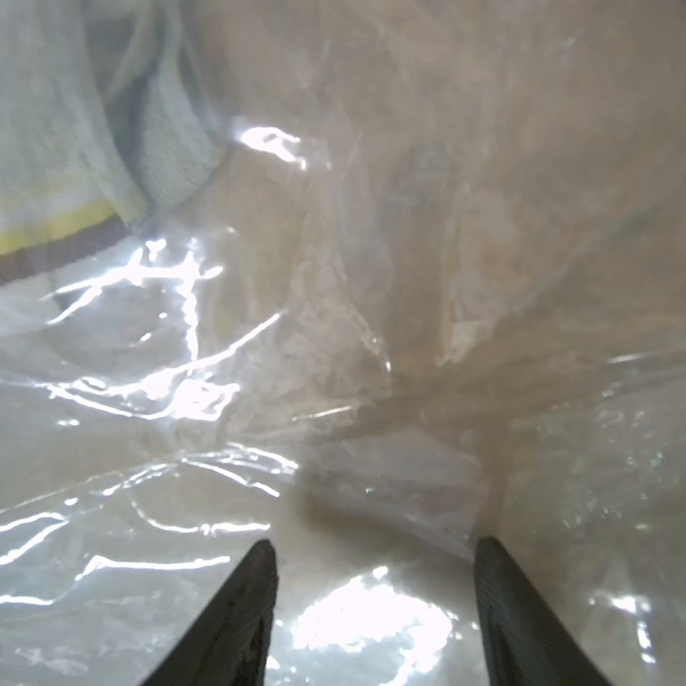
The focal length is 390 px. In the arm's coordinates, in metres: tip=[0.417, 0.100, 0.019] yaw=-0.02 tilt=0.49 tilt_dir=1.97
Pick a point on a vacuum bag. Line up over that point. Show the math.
Vacuum bag: pixel (363, 356)
Where the gripper would land: (382, 544)
Gap right in the picture ~ -0.005 m
Gap up in the picture ~ 0.047 m
Picture right, in the arm's axes = (cos(yaw), sin(yaw)) = (cos(-0.02), sin(-0.02)) = (1.000, -0.020)
Picture up, in the arm's axes = (-sin(yaw), cos(yaw)) = (0.020, 1.000)
Move = gap right * picture right + gap up * picture up = -0.005 * (1.000, -0.020) + 0.047 * (0.020, 1.000) = (-0.004, 0.047) m
Goal = tip + move = (0.417, 0.100) + (-0.004, 0.047) = (0.413, 0.147) m
Length of the move = sqrt((-0.004)**2 + 0.047**2) = 0.047 m
Already lined up (within 0.02 m)? 0.047 >= 0.02, so no
